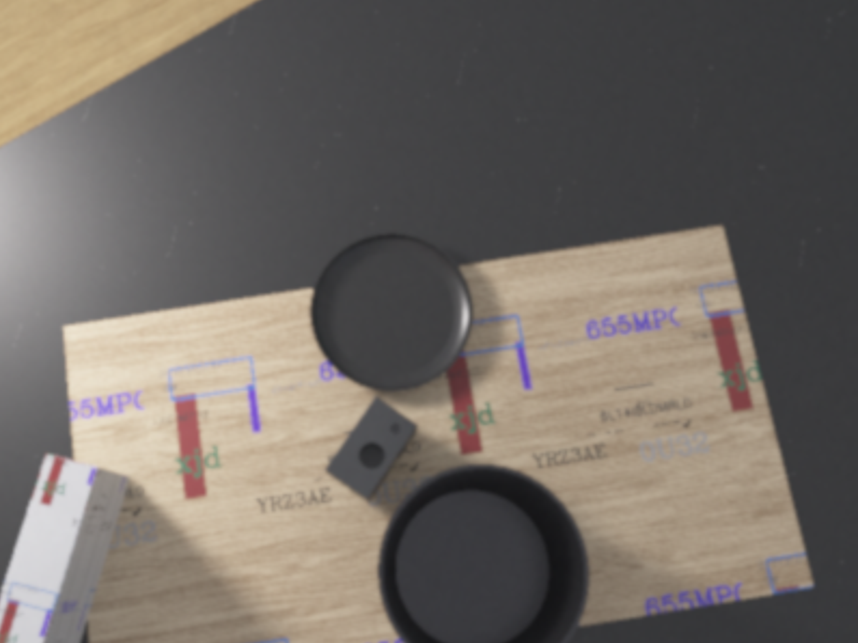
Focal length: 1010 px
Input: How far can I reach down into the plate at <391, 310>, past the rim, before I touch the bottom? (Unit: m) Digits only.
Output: 0.010
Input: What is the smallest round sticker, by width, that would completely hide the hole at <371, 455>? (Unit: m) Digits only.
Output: 0.020
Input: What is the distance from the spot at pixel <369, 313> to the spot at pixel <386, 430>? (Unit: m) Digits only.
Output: 0.126
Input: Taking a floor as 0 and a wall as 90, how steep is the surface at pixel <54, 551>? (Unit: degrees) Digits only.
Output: 0
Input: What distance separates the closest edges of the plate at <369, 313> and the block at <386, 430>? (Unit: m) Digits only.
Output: 0.012
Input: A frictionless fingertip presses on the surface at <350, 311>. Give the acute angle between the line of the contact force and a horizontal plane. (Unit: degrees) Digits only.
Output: 90
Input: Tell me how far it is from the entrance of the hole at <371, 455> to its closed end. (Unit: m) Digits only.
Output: 0.026
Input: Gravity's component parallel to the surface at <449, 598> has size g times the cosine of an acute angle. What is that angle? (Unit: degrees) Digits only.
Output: 90
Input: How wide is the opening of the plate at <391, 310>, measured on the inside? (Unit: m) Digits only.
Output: 0.136
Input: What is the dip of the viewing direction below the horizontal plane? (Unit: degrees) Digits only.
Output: 77
